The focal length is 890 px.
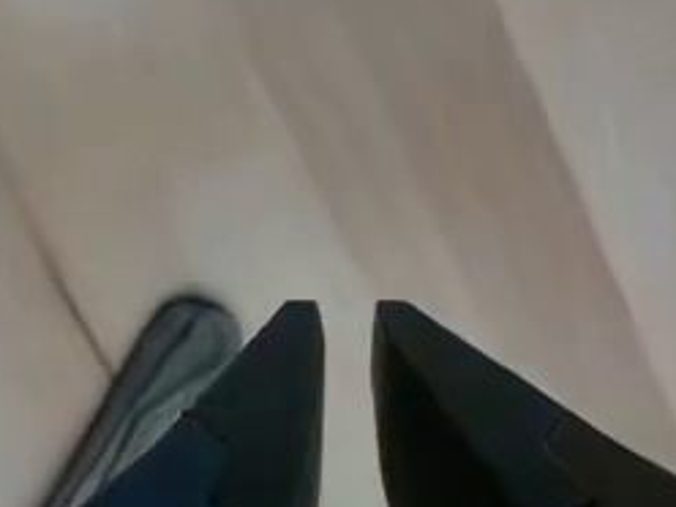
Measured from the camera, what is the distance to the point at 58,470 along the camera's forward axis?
0.172 metres

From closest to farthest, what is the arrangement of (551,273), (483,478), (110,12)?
(483,478)
(110,12)
(551,273)

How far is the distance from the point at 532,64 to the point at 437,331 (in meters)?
0.080

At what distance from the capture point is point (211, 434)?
2.82 inches

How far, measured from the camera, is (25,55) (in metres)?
0.150

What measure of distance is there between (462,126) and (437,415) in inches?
3.55

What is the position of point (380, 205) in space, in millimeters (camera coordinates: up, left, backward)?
(9, -7, -165)

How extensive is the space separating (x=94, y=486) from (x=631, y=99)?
125 millimetres

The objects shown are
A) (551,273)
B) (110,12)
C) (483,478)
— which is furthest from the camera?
(551,273)

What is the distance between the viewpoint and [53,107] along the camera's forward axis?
153mm

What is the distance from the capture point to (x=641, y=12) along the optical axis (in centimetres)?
16.0

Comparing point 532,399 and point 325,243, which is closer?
point 532,399

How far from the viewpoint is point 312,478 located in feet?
0.239

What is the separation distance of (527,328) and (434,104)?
47 millimetres

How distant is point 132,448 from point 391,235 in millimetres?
64

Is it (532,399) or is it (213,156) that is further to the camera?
(213,156)

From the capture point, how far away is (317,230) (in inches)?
6.48

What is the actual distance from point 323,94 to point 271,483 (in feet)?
0.339

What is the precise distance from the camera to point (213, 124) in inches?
6.18

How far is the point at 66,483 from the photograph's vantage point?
6.76 inches

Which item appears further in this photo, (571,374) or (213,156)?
(571,374)

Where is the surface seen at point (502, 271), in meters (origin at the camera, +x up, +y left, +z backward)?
(-0.003, -0.031, -0.171)

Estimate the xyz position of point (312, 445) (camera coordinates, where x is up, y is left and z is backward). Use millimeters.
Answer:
(-15, 2, -74)
